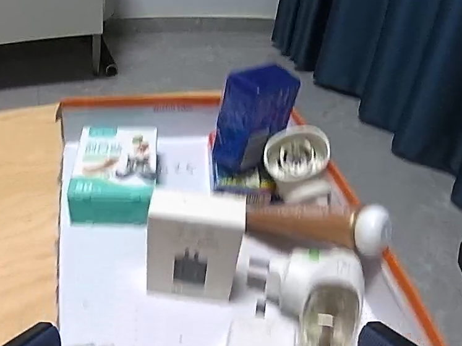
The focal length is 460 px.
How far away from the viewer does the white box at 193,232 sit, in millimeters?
roughly 271 millimeters
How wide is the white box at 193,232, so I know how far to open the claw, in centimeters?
roughly 5.6 centimeters
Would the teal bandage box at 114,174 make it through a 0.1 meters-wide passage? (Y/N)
Y
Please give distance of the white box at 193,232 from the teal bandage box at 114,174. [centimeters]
roughly 11.6 centimeters
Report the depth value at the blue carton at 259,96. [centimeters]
roughly 34.6 centimeters
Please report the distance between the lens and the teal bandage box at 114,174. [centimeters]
roughly 35.7 centimeters
